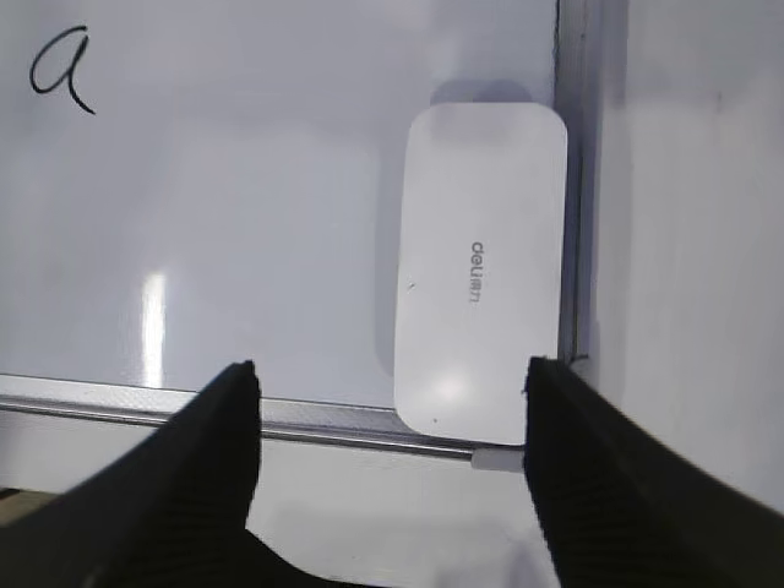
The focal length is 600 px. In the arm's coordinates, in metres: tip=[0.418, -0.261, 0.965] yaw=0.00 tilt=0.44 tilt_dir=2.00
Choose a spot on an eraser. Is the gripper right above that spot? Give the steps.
Eraser: pixel (480, 276)
Spot straight below the gripper: (440, 328)
Offset right in the image ≈ 0.016 m
Offset up in the image ≈ 0.020 m
Image right, in the arm's axes = (cos(yaw), sin(yaw)) = (cos(0.00), sin(0.00)) = (1.000, 0.000)
Image up, in the arm's axes = (-sin(yaw), cos(yaw)) = (0.000, 1.000)
Move = offset right * image right + offset up * image up = 0.016 * (1.000, 0.000) + 0.020 * (0.000, 1.000) = (0.016, 0.020) m
Goal = tip + move = (0.418, -0.261) + (0.016, 0.020) = (0.434, -0.241) m
Distance to move = sqrt(0.016^2 + 0.020^2) = 0.026 m
Lined up (within 0.02 m)? 0.026 >= 0.02, so no
